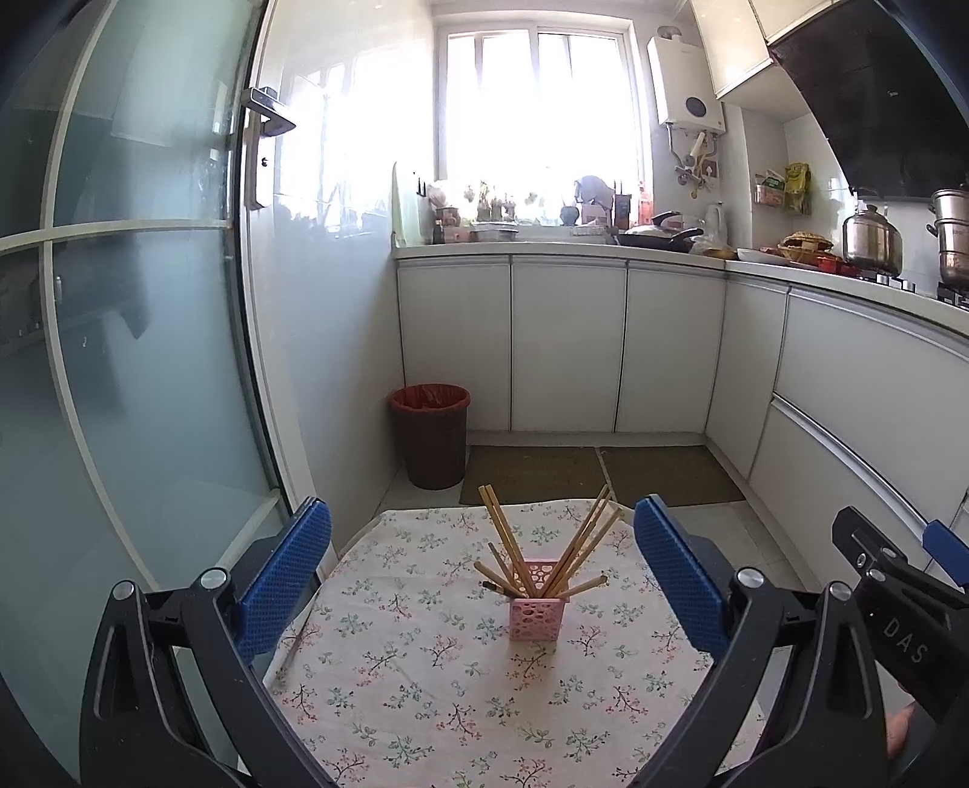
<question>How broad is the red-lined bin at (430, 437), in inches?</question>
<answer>about 9.6 in</answer>
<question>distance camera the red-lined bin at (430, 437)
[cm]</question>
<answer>about 114.1 cm</answer>
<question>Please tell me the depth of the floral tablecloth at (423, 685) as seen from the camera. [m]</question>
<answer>about 0.363 m</answer>
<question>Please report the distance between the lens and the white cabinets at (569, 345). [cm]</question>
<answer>about 127.6 cm</answer>
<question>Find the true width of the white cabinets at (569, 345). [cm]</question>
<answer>about 39.5 cm</answer>
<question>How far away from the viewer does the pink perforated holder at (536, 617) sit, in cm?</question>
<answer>about 41.2 cm</answer>
